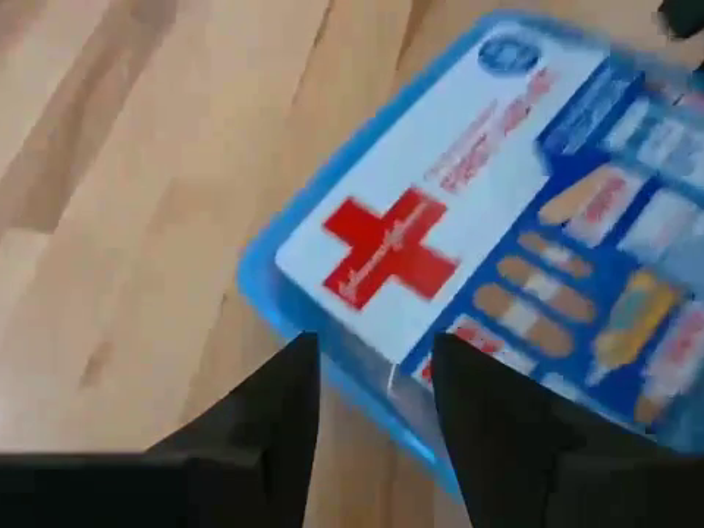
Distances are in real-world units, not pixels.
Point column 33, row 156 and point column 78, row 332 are 104 mm apart.
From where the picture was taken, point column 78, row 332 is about 185 mm away.
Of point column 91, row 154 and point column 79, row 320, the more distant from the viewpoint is point column 91, row 154.
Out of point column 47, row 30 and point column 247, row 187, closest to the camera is point column 247, row 187.
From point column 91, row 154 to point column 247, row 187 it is 84 mm.
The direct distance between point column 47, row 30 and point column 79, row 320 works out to 192 mm.
